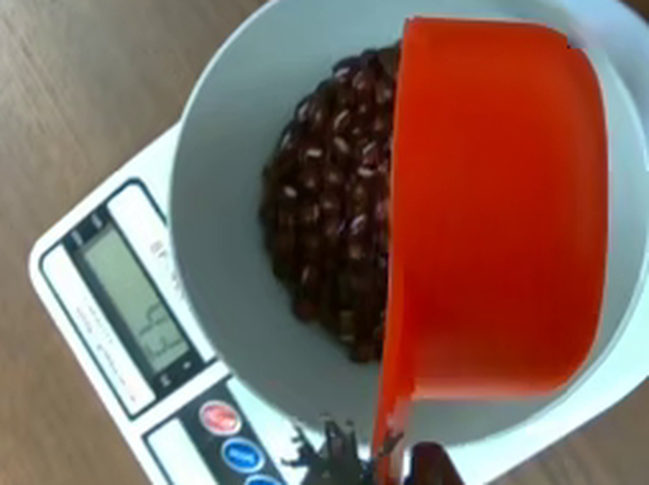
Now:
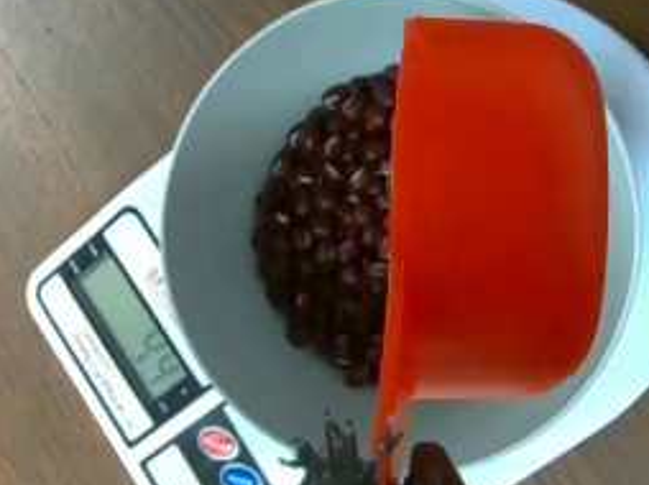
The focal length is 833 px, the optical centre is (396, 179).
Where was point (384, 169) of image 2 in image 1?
[394, 144]
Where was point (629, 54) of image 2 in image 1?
[644, 32]
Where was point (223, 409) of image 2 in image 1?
[226, 384]
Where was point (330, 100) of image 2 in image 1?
[341, 73]
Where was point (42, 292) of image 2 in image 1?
[44, 263]
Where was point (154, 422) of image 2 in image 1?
[156, 395]
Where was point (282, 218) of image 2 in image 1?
[290, 191]
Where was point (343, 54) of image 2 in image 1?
[353, 25]
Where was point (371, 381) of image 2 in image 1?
[376, 359]
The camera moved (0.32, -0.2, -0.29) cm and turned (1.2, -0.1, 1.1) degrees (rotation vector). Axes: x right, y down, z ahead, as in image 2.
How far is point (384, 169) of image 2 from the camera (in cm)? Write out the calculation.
Same point in image 1: (394, 144)
Lens distortion: small
With the camera's turn undone = (394, 144) rotated by (-1.2, 0.1, -1.1) degrees = (395, 161)
Disparity in x = 395 - 384 = 11 px
Pixels from centre = 395 - 396 = -1 px
Depth = (focal length * move right - pixels from centre * move ahead) / disparity = (833 * 0.32 - (-1) * (-0.29)) / 11 = (266.56 - 0.29) / 11 = 266.27 / 11 = 24.2 cm
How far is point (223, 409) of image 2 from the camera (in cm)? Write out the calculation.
Same point in image 1: (226, 384)
Lens distortion: small
With the camera's turn undone = (226, 384) rotated by (-1.2, 0.1, -1.1) degrees = (231, 406)
Disparity in x = 231 - 223 = 8 px, too small to triangulate
Estimated depth ~ 28.0 cm
